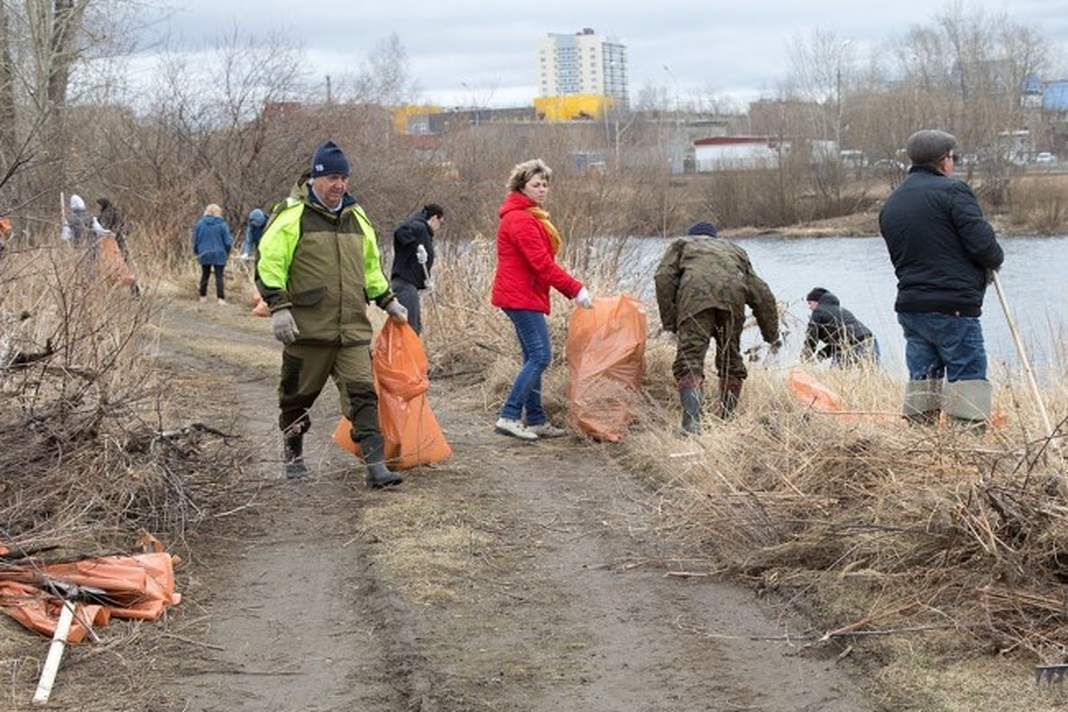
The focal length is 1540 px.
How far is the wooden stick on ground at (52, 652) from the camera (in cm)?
508.8
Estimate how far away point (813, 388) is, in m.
9.109
